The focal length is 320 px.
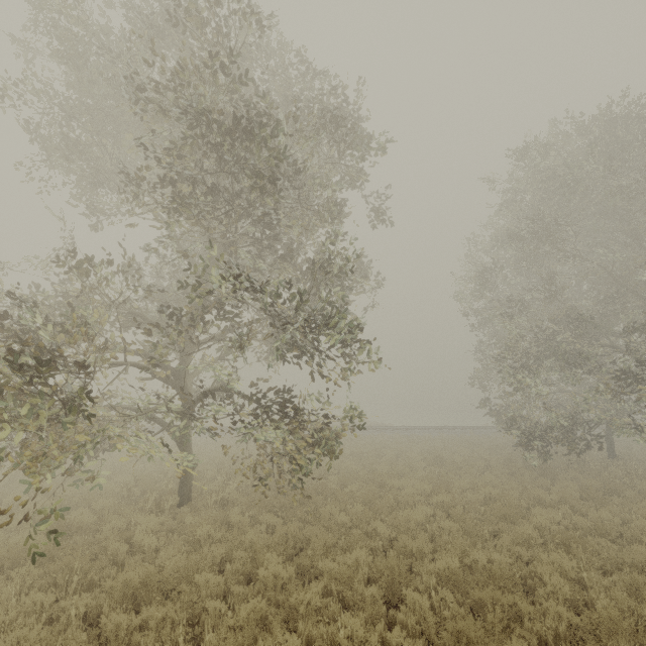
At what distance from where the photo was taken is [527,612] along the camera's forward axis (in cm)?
518

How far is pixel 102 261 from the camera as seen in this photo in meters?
7.68

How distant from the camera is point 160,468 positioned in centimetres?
1522

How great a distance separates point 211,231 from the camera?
23.7 ft

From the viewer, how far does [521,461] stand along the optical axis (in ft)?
58.9

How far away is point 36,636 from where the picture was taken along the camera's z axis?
15.3 feet

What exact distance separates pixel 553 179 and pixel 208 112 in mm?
14452

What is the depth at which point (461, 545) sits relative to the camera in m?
7.32

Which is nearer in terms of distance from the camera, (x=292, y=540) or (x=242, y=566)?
(x=242, y=566)

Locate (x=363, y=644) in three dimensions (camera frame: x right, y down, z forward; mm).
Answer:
(633, 4977, 5000)

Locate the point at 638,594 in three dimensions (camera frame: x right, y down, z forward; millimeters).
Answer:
(5753, 4943, 5891)

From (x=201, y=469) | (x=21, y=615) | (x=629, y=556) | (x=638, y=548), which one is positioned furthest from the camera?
(x=201, y=469)

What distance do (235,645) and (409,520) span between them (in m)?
5.88

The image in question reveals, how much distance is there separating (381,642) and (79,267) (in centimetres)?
929

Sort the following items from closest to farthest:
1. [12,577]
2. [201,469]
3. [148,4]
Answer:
[12,577] → [148,4] → [201,469]

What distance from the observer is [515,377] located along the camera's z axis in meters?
14.3

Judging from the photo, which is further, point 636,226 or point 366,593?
point 636,226

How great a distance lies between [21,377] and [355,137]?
8.89 m

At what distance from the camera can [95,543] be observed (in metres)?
7.20

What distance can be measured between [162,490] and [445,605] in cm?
956

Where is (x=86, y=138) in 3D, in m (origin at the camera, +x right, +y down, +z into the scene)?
(-7.10, -5.52, 9.69)

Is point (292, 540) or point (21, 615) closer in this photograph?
point (21, 615)

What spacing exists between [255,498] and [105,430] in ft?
20.0
